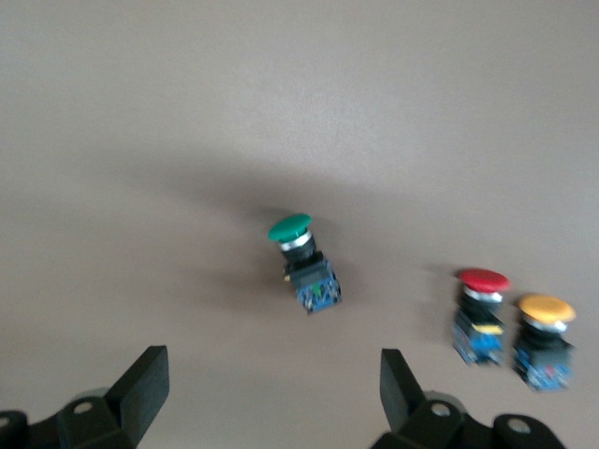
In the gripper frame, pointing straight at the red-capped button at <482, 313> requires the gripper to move down.
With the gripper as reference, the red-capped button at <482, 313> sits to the right.
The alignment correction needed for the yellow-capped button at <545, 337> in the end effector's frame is 22.6 cm right and 5.6 cm down.
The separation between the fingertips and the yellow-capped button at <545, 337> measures 27.4 cm.
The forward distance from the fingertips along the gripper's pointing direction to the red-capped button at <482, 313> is 13.9 cm.
